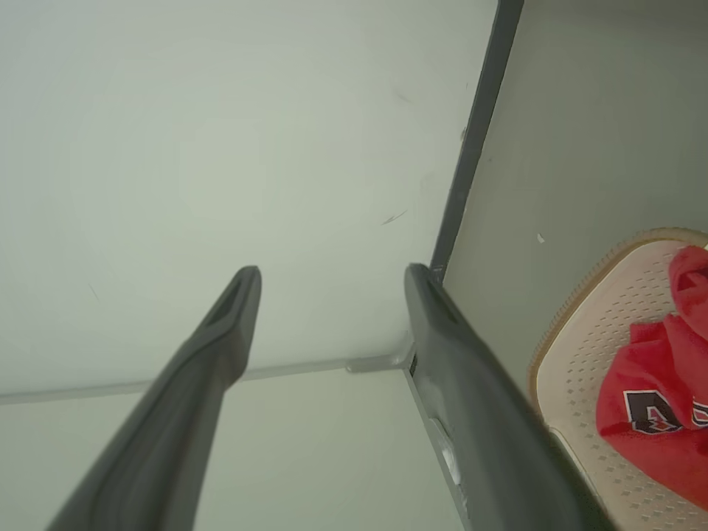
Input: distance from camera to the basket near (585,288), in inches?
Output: 15.2 in
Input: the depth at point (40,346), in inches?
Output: 32.1 in
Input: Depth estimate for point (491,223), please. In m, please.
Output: 0.789 m
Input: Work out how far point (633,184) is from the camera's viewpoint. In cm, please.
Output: 49.6 cm
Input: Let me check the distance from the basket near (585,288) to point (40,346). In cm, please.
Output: 110.3 cm
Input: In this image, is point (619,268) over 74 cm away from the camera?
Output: no
